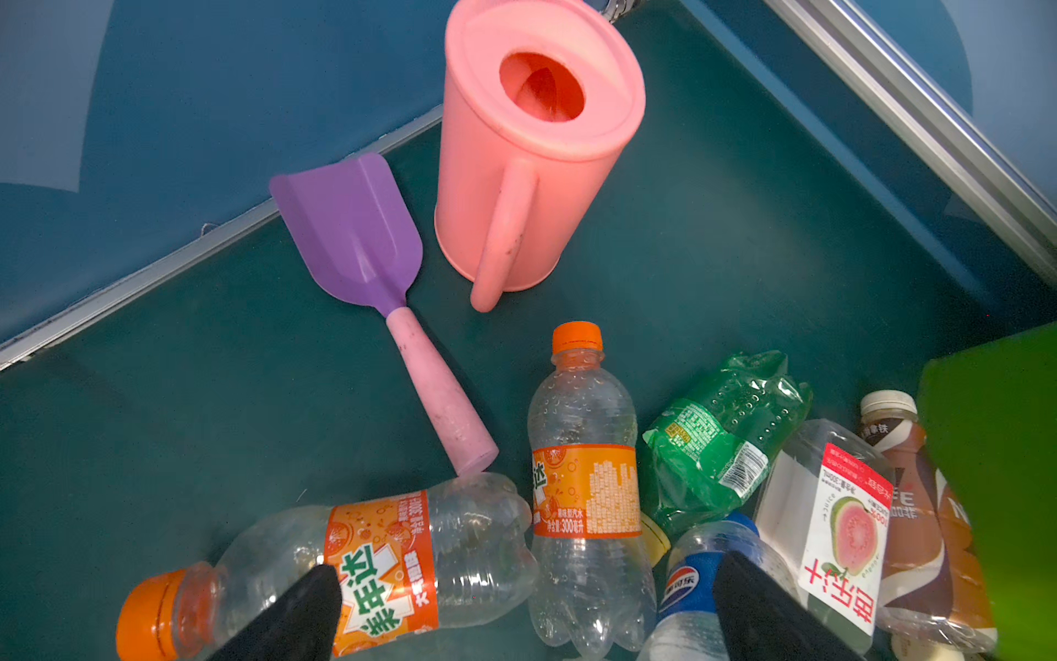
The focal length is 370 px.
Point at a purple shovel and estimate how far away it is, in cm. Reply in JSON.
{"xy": [343, 210], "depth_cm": 23.3}
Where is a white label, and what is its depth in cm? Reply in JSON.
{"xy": [838, 574], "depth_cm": 21.5}
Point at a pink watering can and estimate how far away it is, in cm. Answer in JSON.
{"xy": [545, 90], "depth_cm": 18.5}
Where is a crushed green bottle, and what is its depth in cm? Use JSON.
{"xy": [717, 437], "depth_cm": 23.4}
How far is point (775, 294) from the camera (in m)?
0.331
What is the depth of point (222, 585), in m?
0.149
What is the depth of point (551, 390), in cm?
20.5
